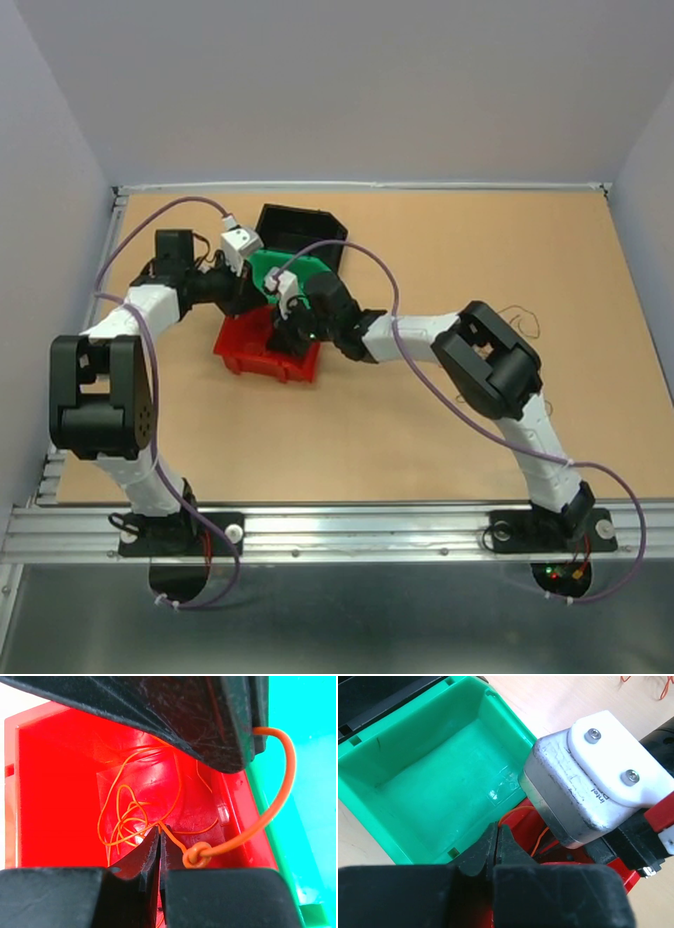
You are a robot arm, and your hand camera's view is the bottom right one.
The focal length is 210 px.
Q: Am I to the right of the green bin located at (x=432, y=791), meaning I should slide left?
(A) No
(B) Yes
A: (B) Yes
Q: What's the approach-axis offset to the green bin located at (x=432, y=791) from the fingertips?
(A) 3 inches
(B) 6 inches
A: (A) 3 inches
